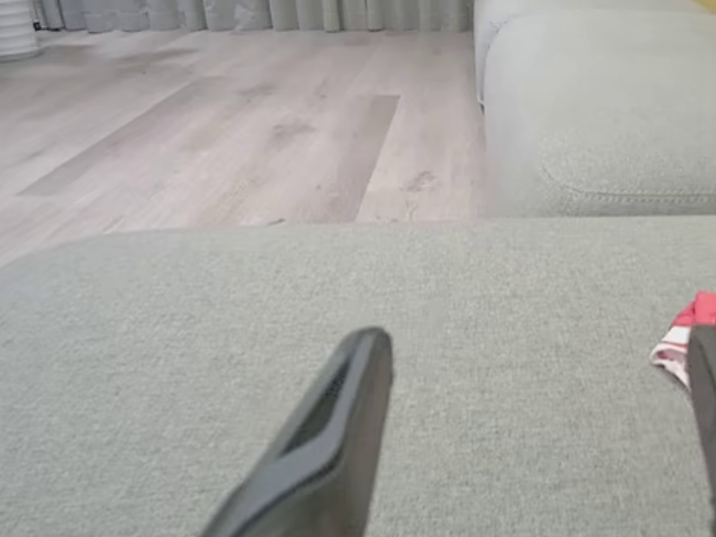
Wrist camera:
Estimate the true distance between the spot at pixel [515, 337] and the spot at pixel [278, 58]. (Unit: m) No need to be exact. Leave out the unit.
2.9
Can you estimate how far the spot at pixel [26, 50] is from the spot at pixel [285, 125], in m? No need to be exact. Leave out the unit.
1.6
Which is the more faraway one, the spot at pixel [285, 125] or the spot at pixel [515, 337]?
spot at pixel [285, 125]
